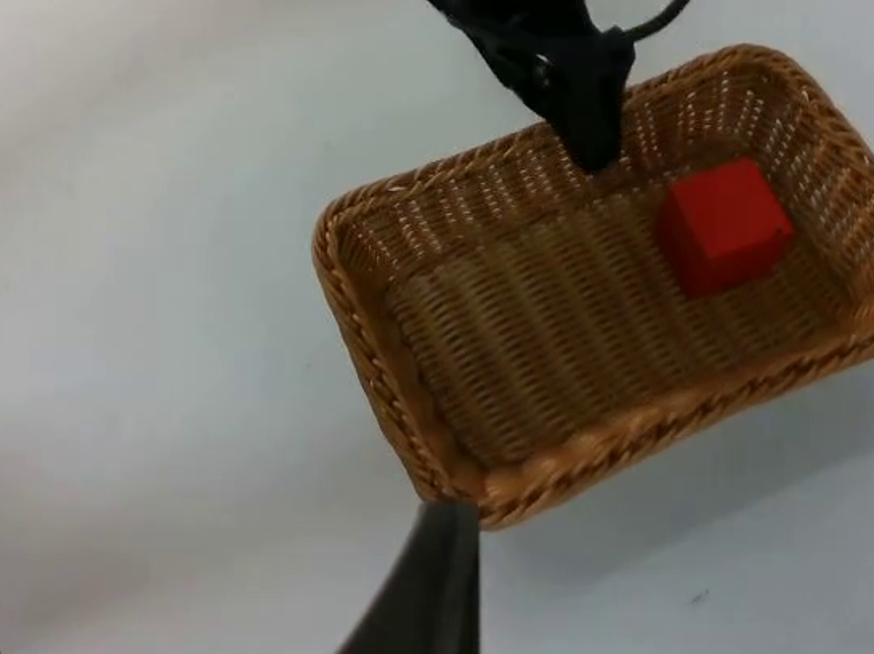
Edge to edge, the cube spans 67 mm.
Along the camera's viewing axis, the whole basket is 528 mm out.
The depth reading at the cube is 505 mm.
